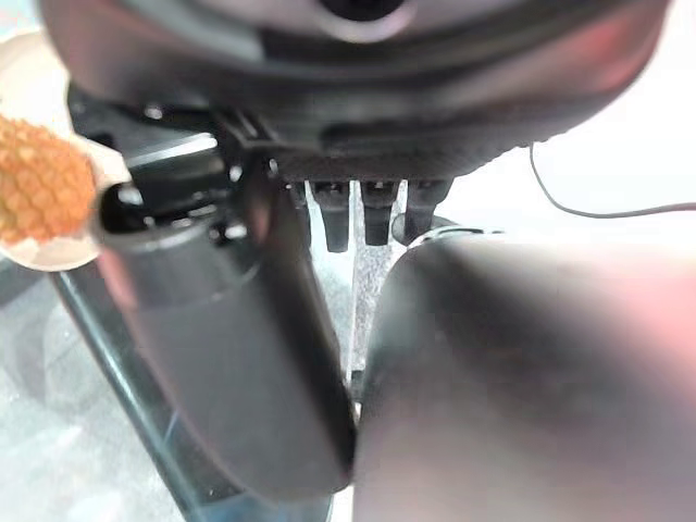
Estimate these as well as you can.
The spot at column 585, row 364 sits 7.0 centimeters from the camera.
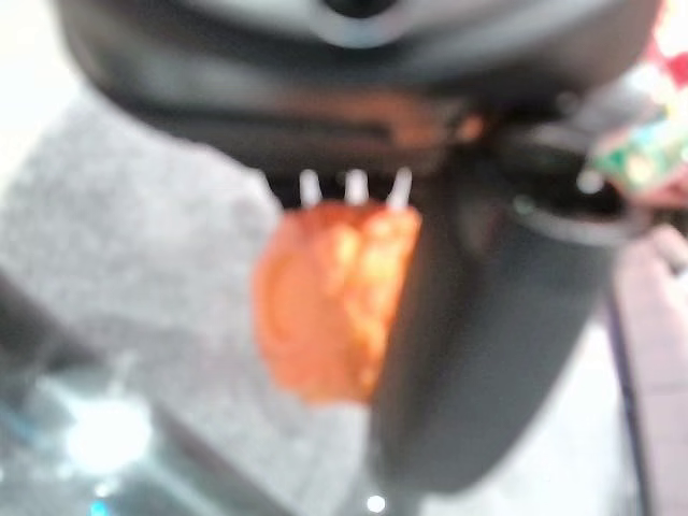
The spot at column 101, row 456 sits 10.8 centimeters from the camera.
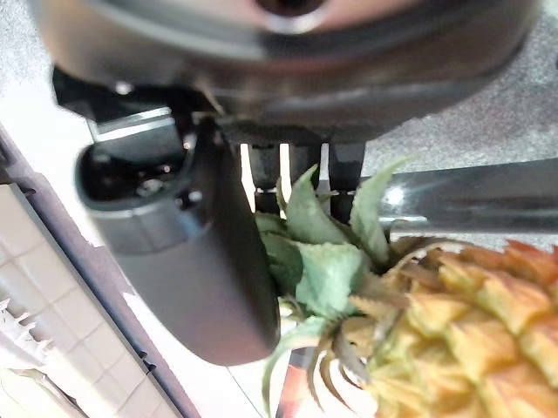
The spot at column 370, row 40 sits 4.4 centimeters from the camera.
